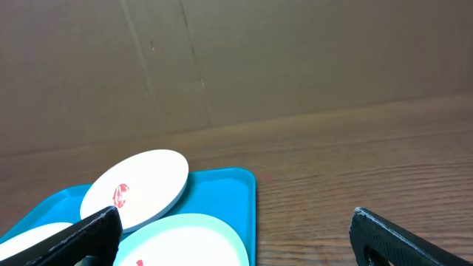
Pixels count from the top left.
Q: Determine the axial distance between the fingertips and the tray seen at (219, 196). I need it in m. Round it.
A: 0.24 m
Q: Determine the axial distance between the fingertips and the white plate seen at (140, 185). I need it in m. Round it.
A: 0.29 m
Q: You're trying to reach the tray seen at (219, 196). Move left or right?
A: Left
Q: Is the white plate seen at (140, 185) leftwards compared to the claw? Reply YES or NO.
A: YES
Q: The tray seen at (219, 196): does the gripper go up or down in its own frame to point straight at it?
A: Down
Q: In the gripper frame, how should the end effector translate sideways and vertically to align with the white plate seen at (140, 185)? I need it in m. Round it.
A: Left 0.17 m / down 0.20 m
